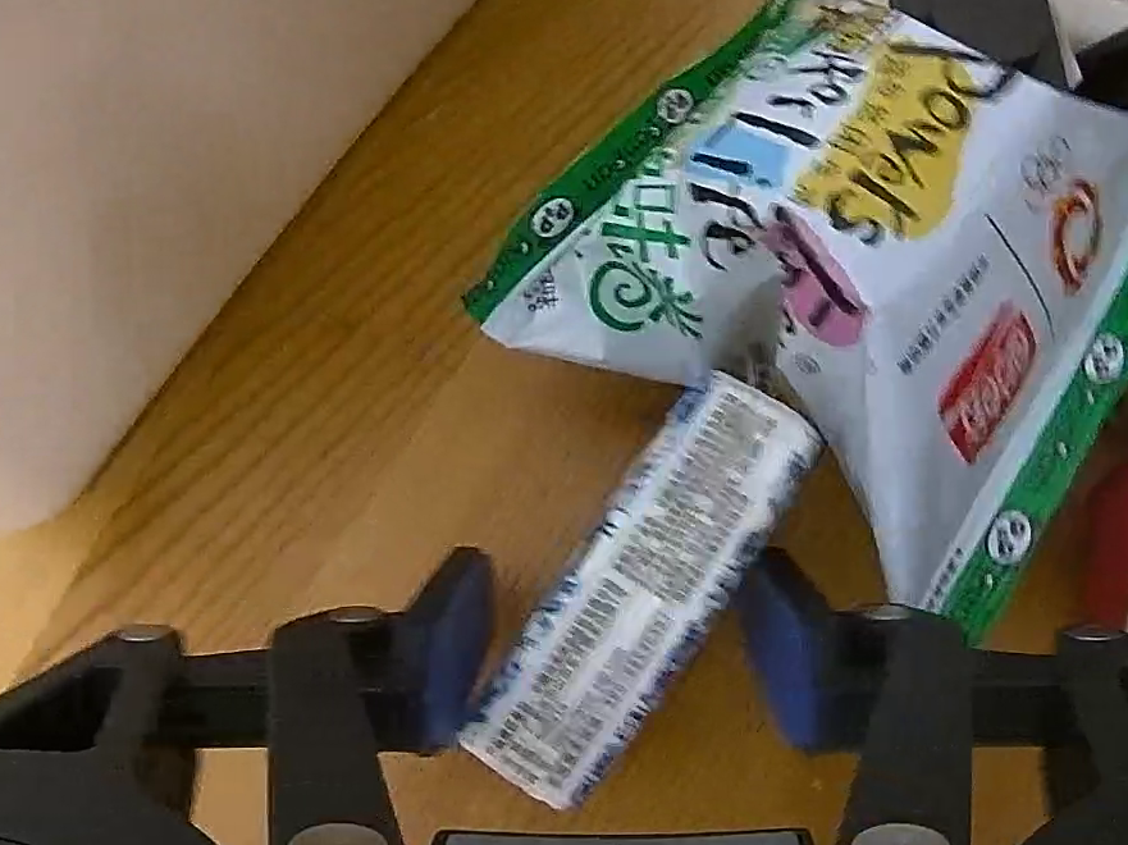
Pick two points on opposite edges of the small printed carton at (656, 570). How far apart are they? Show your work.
Physical size ≈ 6.3 cm
Opposite edges: (509, 783), (774, 400)
Size in the image = √((774 - 509)² + (783 - 400)²) = 466 px
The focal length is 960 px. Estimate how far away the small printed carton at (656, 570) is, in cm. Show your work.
Depth = focal length · physical size / size in the image = 960 · 6.3 / 466 = 13.0 cm
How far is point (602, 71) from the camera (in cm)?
20.8
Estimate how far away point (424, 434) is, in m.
0.178
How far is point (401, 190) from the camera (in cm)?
20.0
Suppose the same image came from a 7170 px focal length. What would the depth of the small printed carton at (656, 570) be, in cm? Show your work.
Depth = focal length · physical size / size in the image = 7170 · 6.3 / 466 = 96.9 cm
